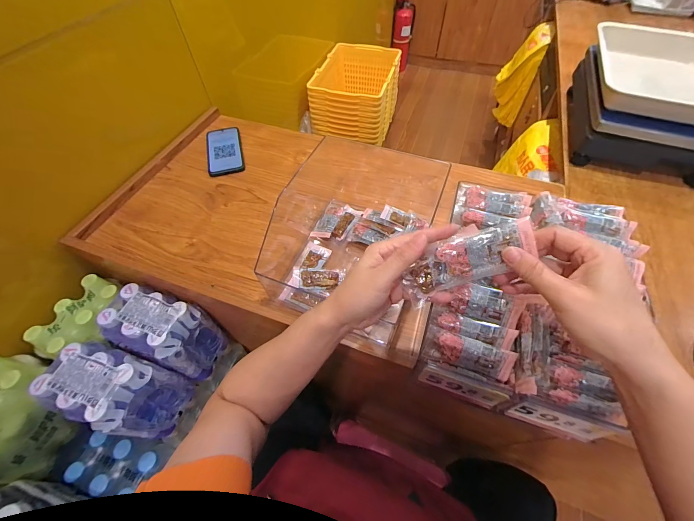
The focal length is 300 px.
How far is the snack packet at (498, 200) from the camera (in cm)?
39.4
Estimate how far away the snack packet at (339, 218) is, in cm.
57.1
